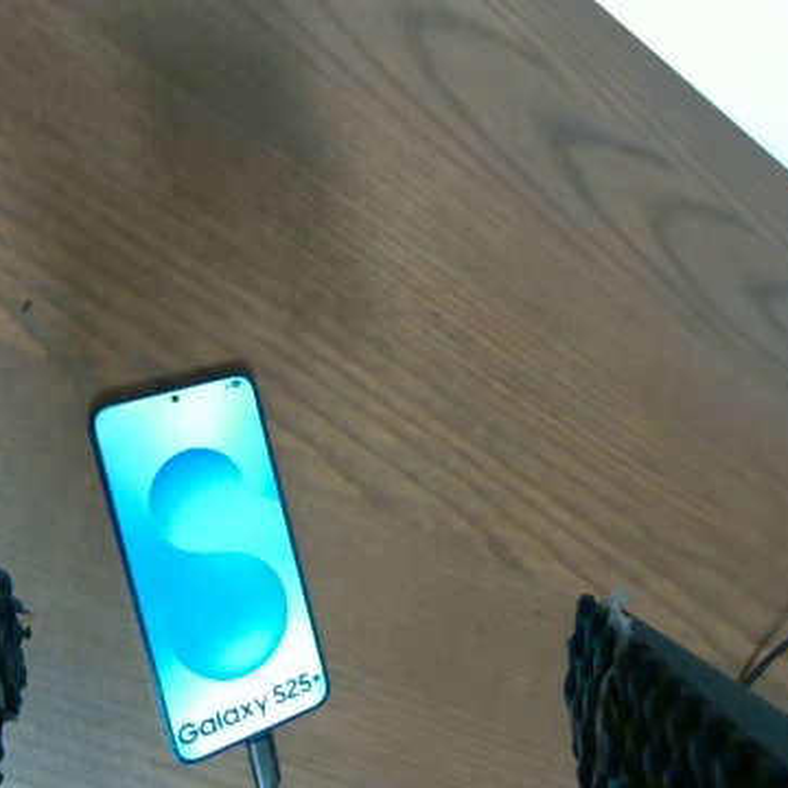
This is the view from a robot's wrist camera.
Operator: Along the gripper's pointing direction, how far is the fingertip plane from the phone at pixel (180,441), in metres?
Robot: 0.193
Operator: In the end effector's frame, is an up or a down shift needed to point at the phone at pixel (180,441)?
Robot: down
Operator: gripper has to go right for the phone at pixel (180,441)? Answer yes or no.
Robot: No.
